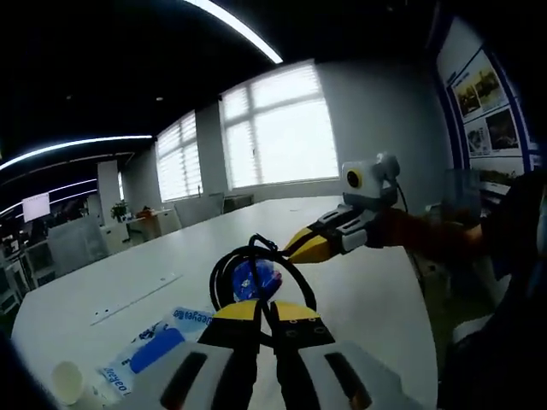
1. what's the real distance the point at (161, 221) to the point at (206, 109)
2.23 m
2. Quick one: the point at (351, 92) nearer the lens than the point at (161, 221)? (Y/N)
Y
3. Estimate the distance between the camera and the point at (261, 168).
2.59 m
